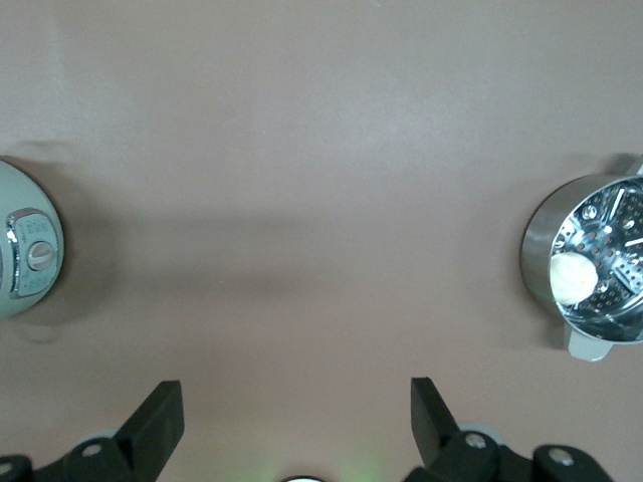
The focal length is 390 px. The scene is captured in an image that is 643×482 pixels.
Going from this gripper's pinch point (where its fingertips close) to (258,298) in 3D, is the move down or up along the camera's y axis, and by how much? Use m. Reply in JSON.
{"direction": "down", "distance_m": 0.030}

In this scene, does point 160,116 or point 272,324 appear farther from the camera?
point 272,324

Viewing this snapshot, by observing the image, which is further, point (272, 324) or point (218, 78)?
point (272, 324)

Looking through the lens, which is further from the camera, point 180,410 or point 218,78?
point 218,78

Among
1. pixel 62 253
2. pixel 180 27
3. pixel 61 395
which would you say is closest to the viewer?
pixel 180 27

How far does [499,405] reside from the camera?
65.6 centimetres

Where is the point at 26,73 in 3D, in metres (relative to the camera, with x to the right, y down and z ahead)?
(-0.431, -0.245, 0.558)

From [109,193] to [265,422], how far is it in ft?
1.491

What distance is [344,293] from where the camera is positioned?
2.032 feet

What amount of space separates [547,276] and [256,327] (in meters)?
0.442

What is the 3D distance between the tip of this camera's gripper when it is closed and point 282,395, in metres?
0.534

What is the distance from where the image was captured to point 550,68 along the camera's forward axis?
548 millimetres

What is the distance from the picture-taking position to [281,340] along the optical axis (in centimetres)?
63.7

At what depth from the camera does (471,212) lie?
0.591 meters

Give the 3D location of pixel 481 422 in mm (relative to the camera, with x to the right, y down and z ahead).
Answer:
(271, 309, 663)

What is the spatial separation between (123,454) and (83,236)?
0.599 meters

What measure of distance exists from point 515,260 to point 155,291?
0.574 metres

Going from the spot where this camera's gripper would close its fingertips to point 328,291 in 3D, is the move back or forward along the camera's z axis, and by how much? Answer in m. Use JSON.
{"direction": "forward", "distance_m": 0.456}

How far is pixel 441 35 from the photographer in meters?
0.542

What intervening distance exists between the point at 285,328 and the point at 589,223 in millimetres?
498

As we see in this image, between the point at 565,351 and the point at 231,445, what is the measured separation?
1.929 ft

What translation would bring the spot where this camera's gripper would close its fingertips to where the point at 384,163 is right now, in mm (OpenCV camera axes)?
(100, -178, 414)

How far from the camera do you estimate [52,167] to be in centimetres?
58.4

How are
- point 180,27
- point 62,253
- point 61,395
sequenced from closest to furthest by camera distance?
point 180,27, point 62,253, point 61,395

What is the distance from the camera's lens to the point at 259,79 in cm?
55.7

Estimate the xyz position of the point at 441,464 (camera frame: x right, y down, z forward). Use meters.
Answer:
(0.029, 0.056, 0.097)

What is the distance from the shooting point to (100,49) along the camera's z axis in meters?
0.551
